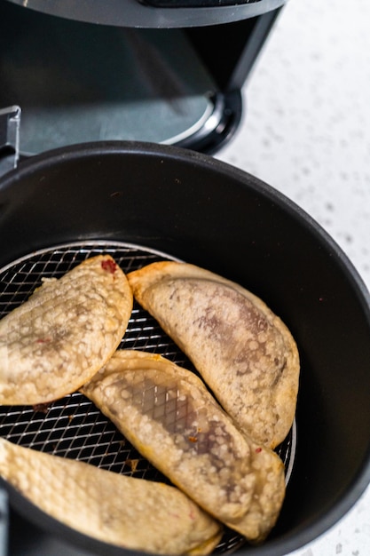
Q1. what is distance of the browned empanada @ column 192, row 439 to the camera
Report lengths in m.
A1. 0.516

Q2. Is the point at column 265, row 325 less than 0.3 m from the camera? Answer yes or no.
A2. no

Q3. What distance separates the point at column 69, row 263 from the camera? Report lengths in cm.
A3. 58.4

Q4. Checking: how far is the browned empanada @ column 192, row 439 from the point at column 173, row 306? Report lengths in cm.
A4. 7.9

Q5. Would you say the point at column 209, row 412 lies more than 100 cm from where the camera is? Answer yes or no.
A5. no

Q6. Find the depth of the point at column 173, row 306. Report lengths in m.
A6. 0.561

